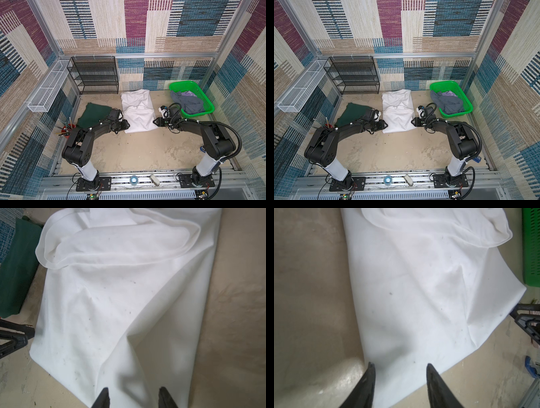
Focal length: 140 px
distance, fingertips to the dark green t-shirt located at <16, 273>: 16.4 inches
